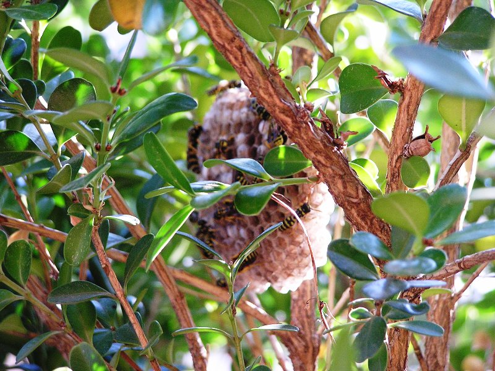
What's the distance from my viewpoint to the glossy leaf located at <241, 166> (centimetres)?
21.9 cm.
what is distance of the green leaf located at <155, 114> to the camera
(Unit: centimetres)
21.7 cm.
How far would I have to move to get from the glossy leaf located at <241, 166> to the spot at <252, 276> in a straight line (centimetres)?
10.1 cm.
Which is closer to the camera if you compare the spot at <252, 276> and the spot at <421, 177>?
The spot at <421, 177>.
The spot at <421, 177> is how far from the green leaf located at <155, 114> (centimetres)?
7.9 cm.
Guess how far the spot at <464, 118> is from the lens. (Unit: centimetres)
22.6 cm.
